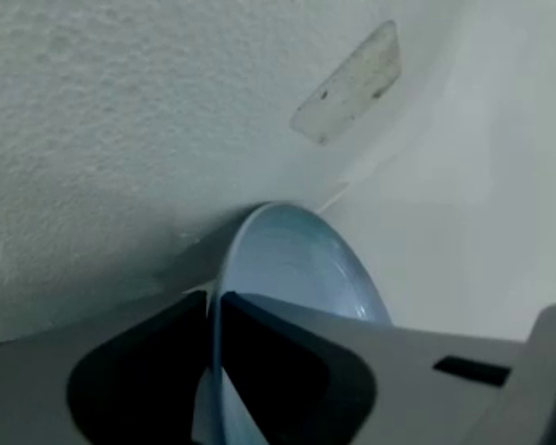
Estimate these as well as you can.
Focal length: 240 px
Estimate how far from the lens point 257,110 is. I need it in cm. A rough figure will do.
It's 7 cm away.
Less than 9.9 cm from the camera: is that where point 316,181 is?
no
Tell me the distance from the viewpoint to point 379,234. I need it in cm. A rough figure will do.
About 35 cm.
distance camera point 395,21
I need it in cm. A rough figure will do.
The depth is 8 cm.
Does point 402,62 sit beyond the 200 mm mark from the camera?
no
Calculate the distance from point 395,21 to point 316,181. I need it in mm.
I'd say 131 mm.
